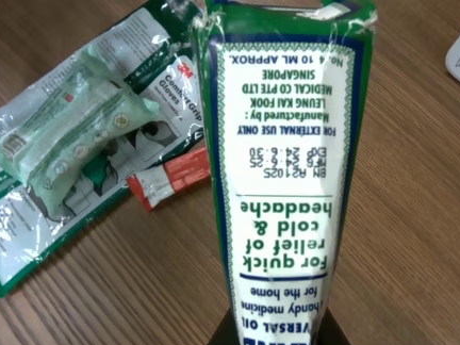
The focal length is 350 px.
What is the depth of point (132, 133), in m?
0.294
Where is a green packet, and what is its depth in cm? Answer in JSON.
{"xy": [4, 232], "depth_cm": 28.3}
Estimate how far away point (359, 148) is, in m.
0.298
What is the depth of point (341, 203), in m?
0.063
